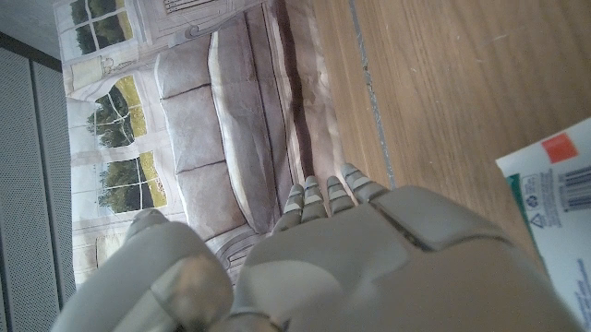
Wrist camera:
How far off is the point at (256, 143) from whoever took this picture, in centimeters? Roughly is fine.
Roughly 54 centimeters.
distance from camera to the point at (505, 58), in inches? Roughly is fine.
Roughly 4 inches.
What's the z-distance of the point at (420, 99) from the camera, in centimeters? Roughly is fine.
Roughly 19 centimeters.
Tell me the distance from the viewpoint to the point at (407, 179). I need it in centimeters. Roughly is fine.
Roughly 24 centimeters.
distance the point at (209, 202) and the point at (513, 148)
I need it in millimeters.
Roughly 536 millimeters.
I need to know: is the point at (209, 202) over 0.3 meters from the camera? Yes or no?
Yes.
